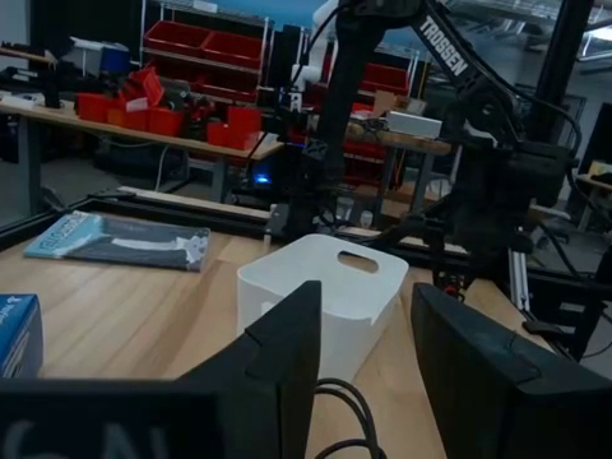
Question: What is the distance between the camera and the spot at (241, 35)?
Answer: 12.6 ft

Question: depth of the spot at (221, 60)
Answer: 12.4 ft

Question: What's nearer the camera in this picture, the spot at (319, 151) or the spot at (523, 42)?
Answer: The spot at (319, 151)

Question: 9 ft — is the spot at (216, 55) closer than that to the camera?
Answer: No

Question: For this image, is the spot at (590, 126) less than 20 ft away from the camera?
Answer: Yes

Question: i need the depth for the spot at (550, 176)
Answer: 1.6 ft

